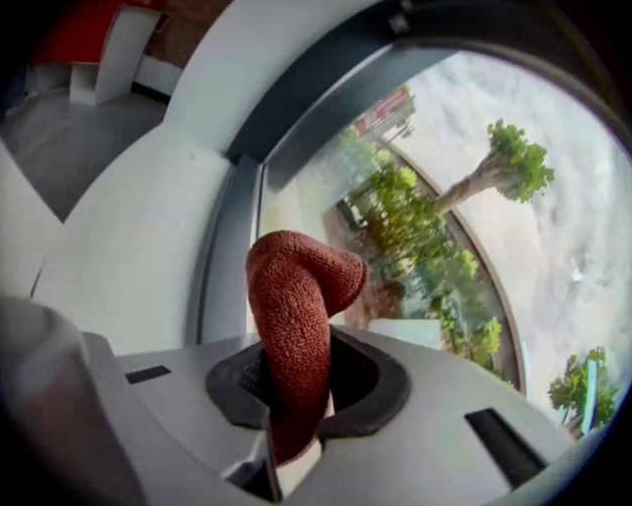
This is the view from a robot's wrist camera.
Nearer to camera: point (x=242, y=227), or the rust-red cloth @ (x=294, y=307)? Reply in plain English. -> The rust-red cloth @ (x=294, y=307) is in front.
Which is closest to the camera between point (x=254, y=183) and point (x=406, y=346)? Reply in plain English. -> Point (x=406, y=346) is nearer.
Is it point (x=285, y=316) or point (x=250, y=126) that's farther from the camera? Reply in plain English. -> Point (x=250, y=126), it's more distant.
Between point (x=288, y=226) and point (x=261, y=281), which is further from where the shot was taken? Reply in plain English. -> The farther one is point (x=288, y=226).
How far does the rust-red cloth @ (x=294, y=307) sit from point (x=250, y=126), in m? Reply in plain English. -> Around 0.496 m.
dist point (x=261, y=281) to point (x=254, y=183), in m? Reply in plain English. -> Around 0.395 m.
